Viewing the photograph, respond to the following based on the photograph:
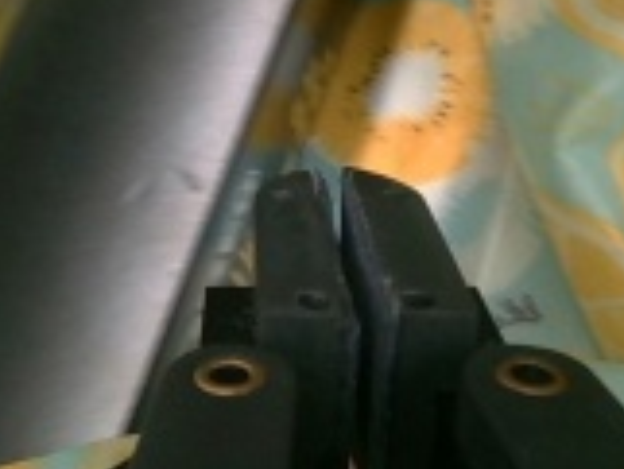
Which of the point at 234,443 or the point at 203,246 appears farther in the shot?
the point at 203,246

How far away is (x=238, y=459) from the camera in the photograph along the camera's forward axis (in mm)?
63

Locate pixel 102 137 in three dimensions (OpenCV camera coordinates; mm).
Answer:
(-35, -16, 139)

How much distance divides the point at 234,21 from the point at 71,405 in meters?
0.069

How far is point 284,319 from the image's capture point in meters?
0.078

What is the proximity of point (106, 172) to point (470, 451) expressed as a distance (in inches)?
3.40

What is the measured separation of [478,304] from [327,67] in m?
0.089

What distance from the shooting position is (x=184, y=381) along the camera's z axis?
7.2 centimetres

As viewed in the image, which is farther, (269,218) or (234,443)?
(269,218)

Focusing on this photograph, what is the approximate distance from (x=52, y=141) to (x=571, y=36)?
0.091m

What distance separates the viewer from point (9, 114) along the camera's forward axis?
14.0cm

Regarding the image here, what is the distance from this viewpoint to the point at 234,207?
5.45 inches

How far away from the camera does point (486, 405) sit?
0.226 feet

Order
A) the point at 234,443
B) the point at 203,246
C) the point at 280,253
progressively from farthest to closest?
the point at 203,246 > the point at 280,253 > the point at 234,443

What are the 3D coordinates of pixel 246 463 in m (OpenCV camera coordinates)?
(-0.005, 0.017, 0.062)

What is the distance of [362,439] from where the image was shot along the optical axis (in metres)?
0.086

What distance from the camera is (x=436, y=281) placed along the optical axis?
82 mm

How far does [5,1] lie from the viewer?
0.532 feet

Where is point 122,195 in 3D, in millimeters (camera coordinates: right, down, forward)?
(-31, -6, 136)

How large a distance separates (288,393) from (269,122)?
0.263 feet

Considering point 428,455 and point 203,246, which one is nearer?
point 428,455

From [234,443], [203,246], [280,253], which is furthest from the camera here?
[203,246]
